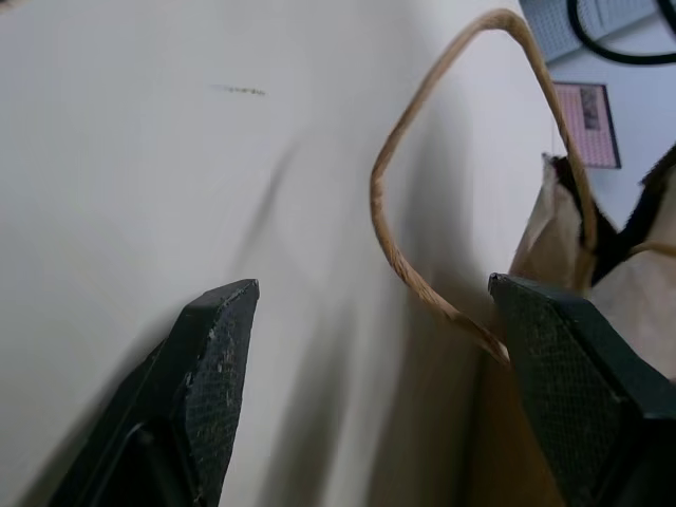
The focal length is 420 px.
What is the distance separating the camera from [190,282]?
3.73 inches

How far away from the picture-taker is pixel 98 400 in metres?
0.076

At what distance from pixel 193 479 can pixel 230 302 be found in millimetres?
33

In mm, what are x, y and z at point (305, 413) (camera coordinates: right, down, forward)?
(-8, 45, 118)

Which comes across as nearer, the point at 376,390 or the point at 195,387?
the point at 195,387

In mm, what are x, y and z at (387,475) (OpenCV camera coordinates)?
(19, 77, 143)

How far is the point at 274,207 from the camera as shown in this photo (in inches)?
4.85

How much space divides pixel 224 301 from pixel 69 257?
0.030m

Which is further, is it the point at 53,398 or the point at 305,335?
the point at 305,335

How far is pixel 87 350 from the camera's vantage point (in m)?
0.076

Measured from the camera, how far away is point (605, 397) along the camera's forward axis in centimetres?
6.2

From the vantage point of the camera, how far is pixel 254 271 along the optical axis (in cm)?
11.3

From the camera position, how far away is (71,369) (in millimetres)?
74

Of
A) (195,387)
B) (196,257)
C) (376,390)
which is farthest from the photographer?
(376,390)

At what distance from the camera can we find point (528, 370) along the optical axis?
0.277 feet

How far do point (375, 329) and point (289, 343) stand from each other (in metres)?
0.044

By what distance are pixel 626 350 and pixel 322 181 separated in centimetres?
10.0

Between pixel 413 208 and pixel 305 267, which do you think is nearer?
pixel 305 267

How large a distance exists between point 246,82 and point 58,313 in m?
0.081

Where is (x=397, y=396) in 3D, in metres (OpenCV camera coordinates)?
(0.024, 0.053, 0.156)

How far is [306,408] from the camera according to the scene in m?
0.118

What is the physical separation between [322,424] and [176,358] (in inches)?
2.70

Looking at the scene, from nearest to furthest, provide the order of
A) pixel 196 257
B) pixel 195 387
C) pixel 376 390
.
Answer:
pixel 195 387 → pixel 196 257 → pixel 376 390
